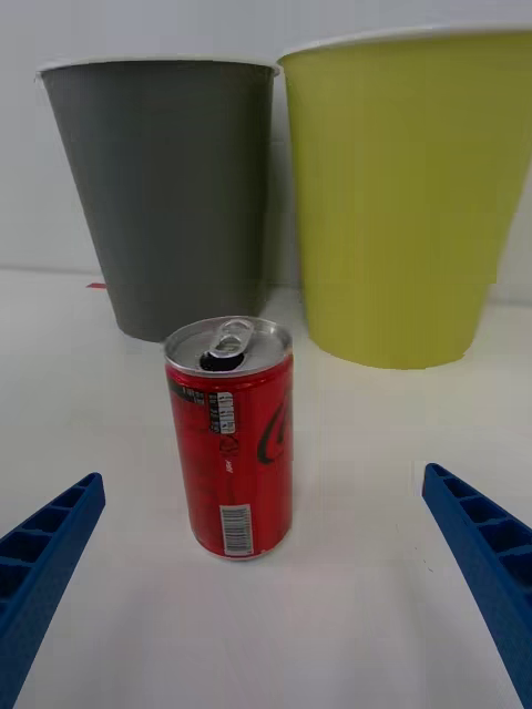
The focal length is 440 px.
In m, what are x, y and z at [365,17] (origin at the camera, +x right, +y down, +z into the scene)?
(0.097, -0.318, 0.401)

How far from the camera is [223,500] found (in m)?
0.181

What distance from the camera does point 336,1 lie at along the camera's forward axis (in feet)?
1.321

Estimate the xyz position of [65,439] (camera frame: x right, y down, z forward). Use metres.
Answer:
(-0.132, 0.055, 0.292)

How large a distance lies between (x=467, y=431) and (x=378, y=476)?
0.259ft

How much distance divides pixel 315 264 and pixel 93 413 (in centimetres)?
21.0

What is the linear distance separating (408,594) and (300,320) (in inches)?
12.16

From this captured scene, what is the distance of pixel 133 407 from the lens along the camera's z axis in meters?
0.324

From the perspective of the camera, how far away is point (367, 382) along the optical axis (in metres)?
0.345

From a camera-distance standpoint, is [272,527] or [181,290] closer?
[272,527]

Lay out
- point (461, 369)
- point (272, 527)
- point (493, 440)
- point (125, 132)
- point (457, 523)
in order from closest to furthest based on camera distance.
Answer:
1. point (457, 523)
2. point (272, 527)
3. point (493, 440)
4. point (125, 132)
5. point (461, 369)

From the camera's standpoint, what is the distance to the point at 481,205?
29.6 centimetres

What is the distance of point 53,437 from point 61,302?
11.34 inches

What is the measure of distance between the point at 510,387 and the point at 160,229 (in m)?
0.306

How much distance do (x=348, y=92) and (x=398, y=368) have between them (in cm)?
20.7

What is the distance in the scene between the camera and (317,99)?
28.8 centimetres

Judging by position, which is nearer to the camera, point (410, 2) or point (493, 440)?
point (493, 440)

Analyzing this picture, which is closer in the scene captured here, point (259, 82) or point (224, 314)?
point (259, 82)

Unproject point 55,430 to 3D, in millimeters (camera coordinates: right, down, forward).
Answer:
(-143, 51, 301)

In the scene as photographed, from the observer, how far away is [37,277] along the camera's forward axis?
63.6 centimetres

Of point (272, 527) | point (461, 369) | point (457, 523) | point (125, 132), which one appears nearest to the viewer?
point (457, 523)

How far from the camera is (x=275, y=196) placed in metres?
0.489

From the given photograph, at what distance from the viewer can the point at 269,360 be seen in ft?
0.535
